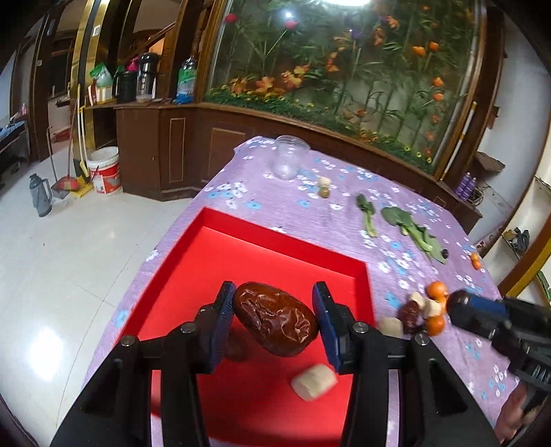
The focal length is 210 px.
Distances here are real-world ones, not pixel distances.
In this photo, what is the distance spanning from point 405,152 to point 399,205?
1.00 metres

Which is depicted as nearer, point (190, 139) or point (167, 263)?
point (167, 263)

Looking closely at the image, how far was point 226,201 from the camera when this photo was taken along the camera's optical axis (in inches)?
13.45

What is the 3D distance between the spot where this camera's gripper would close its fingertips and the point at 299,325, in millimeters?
42

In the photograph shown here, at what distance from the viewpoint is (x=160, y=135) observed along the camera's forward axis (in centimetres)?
112.2

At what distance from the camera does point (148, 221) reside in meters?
1.28

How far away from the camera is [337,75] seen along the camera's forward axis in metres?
1.00

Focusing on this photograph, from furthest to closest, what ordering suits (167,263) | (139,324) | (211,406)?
(167,263) → (139,324) → (211,406)

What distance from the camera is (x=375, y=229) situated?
0.41 metres

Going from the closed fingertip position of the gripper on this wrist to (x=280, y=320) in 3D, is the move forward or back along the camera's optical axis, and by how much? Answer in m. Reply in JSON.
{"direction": "back", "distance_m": 0.038}

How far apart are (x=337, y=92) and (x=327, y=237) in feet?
3.91

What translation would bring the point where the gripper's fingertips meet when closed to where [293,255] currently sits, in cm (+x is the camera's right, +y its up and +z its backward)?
(2.5, 0.2, -15.1)

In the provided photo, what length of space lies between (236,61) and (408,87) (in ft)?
3.76

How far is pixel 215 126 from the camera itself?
121.0 cm

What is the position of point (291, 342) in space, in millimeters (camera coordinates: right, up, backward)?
(8, -51, -88)

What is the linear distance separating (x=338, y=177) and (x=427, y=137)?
1234mm

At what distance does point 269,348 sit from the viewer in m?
0.09

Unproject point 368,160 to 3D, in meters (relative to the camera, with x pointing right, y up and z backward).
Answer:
(0.617, 0.468, -1.240)

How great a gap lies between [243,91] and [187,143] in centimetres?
51.7

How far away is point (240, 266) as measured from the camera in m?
0.25

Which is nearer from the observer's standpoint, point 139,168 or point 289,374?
point 289,374

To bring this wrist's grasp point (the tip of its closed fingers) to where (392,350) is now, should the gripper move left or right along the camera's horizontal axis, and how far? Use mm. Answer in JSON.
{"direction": "right", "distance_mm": 46}

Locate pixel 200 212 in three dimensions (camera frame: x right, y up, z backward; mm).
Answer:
(-91, 23, -251)

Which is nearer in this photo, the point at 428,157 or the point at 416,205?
the point at 416,205

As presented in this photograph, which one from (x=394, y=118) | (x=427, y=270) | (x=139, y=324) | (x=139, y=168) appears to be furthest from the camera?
(x=139, y=168)

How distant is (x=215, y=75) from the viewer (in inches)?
41.92

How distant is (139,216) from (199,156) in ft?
2.00
